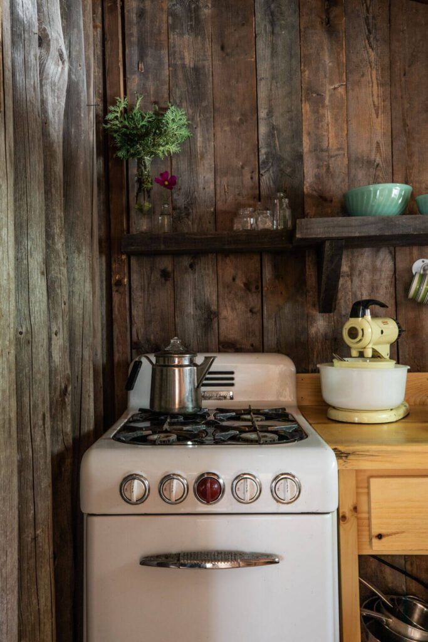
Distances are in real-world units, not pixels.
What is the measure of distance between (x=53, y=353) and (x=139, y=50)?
1202 millimetres

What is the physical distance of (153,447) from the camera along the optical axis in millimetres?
1010

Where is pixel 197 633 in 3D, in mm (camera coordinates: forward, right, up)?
(943, -36, -664)

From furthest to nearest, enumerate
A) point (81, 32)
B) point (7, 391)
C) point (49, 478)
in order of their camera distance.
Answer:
1. point (81, 32)
2. point (49, 478)
3. point (7, 391)

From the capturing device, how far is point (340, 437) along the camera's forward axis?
1.13 metres

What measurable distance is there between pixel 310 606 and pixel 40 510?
65 cm

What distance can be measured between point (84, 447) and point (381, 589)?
3.78 ft

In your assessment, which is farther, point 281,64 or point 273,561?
point 281,64

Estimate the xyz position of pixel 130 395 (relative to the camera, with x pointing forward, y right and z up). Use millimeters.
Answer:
(1515, -285, -256)

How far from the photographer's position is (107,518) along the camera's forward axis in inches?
37.8

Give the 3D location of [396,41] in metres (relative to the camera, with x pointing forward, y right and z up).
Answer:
(1.60, 0.66, 1.01)

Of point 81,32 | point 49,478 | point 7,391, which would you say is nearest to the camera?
point 7,391

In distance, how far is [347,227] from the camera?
1345 mm

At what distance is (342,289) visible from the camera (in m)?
1.61

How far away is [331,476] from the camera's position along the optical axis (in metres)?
0.97

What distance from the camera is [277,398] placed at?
1504 millimetres

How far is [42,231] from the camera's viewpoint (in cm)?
110

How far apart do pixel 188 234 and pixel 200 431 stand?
0.68 metres

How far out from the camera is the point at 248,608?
940mm

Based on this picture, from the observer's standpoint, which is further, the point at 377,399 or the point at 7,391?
the point at 377,399

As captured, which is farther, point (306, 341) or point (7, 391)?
point (306, 341)

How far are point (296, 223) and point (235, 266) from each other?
34 cm

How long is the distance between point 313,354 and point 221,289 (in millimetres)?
409
